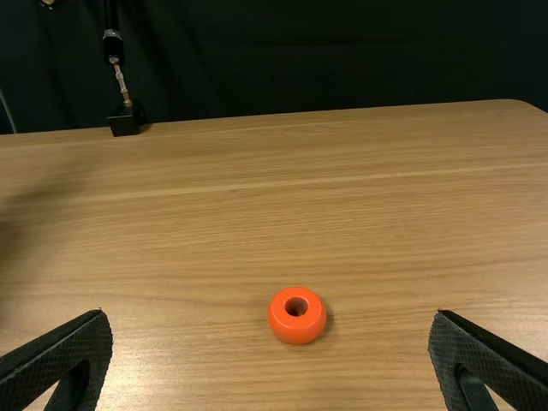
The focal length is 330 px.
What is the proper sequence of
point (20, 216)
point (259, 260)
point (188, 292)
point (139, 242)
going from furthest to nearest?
point (20, 216), point (139, 242), point (259, 260), point (188, 292)

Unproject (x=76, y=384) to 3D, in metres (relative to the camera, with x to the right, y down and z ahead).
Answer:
(-0.048, 0.045, 0.082)

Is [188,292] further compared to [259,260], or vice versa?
[259,260]

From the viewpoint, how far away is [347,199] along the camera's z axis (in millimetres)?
381

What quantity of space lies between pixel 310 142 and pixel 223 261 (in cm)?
26.0

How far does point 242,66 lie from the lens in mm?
667

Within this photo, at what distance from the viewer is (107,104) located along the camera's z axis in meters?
0.71

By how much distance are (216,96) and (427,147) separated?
0.44m

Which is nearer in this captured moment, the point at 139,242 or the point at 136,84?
the point at 139,242

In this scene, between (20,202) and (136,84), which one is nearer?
(20,202)

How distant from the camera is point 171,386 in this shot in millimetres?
223

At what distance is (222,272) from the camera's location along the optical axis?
30.3cm

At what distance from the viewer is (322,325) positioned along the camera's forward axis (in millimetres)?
238

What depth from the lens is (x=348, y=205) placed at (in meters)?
0.37

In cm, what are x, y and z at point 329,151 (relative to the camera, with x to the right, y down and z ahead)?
(8.6, -7.8, 47.4)

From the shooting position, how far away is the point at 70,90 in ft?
2.28

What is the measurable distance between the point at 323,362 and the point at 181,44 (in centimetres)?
63.6

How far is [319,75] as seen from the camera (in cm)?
66.9

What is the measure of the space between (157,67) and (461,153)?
57.9cm

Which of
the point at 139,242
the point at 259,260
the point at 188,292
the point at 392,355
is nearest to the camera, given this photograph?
the point at 392,355

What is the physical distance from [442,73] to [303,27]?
0.29 meters

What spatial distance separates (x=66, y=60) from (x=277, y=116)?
0.45 meters

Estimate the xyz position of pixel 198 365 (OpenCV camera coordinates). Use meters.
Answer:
(-0.050, 0.112, 0.234)
